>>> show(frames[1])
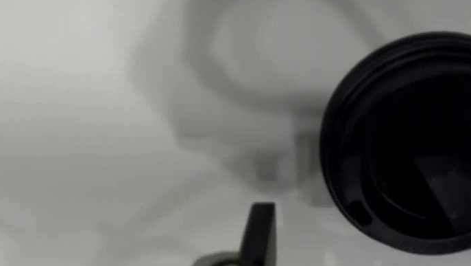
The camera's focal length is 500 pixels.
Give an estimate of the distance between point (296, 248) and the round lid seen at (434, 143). 2.7 inches
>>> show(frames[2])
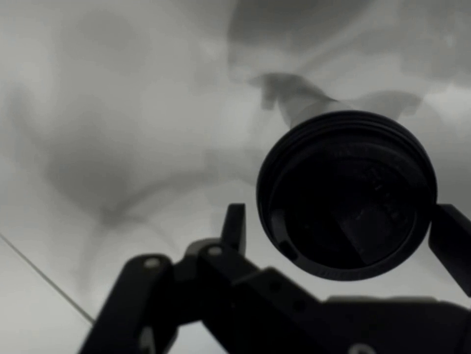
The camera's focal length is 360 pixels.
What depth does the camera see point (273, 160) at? 6.1 inches
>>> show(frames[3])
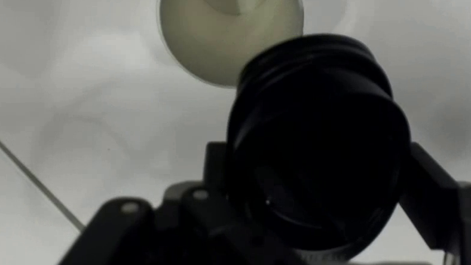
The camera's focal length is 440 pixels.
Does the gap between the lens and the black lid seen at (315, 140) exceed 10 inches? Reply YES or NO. NO
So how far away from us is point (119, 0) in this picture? 11.9 inches
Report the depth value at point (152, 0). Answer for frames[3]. 11.9 inches
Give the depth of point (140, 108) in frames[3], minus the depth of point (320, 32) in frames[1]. 7.5 inches
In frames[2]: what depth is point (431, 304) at 3.6 inches
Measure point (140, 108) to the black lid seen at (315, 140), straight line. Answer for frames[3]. 9.1 inches
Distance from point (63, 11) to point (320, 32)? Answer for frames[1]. 3.1 inches
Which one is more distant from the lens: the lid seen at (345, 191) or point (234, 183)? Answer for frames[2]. point (234, 183)
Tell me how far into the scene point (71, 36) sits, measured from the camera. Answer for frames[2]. 9.3 inches
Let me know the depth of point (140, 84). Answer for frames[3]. 13.3 inches
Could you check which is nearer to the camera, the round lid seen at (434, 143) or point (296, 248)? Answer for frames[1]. the round lid seen at (434, 143)
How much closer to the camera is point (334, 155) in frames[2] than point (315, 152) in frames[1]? 1.2 inches
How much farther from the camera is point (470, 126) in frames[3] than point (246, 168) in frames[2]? 3.7 inches
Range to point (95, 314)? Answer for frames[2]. 13.2 inches
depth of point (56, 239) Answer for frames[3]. 17.0 inches
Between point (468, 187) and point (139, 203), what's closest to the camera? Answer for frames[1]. point (468, 187)
